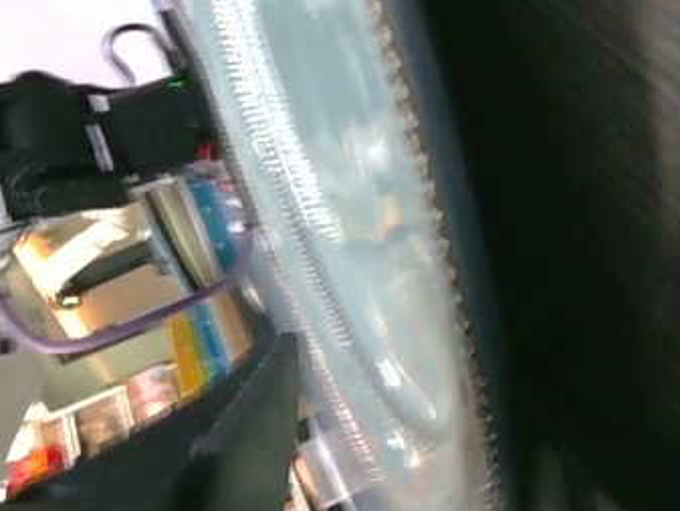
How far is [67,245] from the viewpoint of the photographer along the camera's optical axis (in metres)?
1.50

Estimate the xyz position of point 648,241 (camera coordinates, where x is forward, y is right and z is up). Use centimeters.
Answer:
(9.1, 3.7, 0.2)

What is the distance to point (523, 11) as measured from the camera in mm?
100

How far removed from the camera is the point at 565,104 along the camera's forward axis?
0.10m

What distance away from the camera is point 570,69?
0.311ft

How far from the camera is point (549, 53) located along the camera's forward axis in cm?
9.8

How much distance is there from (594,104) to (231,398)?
0.198 feet

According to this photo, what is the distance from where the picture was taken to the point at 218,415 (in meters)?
0.10

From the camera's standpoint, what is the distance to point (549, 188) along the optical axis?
112 mm

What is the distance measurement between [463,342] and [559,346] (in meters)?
0.03

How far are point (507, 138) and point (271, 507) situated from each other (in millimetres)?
65

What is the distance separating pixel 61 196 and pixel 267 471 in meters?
0.47

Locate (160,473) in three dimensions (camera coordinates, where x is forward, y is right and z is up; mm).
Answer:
(83, -18, -22)

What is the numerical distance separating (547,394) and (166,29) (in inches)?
21.69

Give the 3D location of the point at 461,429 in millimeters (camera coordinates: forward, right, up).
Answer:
(115, 18, -25)

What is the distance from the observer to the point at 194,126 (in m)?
0.54

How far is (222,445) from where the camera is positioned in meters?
0.09
